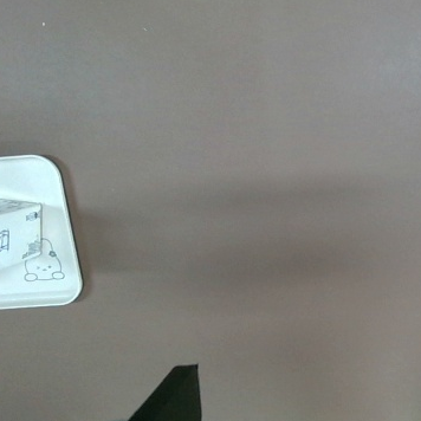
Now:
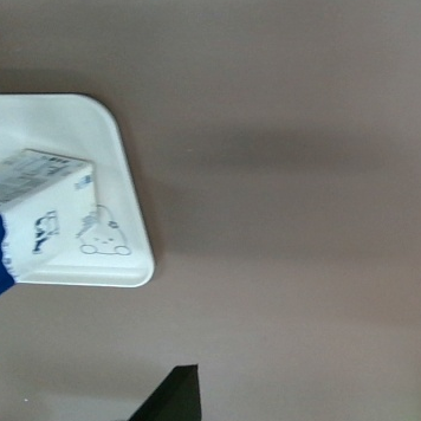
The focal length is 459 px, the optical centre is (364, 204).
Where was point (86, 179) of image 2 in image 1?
[35, 214]
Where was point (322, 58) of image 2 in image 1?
[198, 122]
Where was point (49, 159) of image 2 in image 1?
[8, 202]
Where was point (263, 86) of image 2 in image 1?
[161, 143]
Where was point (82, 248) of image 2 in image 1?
[25, 277]
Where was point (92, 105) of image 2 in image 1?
[45, 163]
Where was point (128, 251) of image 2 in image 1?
[62, 275]
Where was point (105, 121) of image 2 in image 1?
[54, 173]
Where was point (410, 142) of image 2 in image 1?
[260, 173]
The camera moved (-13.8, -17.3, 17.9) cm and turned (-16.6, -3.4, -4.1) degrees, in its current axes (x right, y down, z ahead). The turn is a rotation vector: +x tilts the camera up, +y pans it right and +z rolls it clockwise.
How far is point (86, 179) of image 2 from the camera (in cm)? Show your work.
Same point in image 1: (35, 214)
Lens distortion: too large to triangulate
Depth by eye ≈ 44.6 cm
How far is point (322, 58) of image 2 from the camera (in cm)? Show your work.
Same point in image 1: (198, 122)
Lens distortion: small
Without the rotation = (198, 122) rotated by (16.6, 3.4, 4.1) degrees = (225, -36)
Shift in x = 225 - 322 = -97 px
Pixels from centre = 225 - 364 = -139 px
Depth = (focal length * move right - pixels from centre * move ahead) / shift = (459 * (-13.8) - (-139) * 17.9) / (-97) = (-6334.2 - (-2488.1)) / (-97) = -3846.1 / (-97) = 39.7 cm
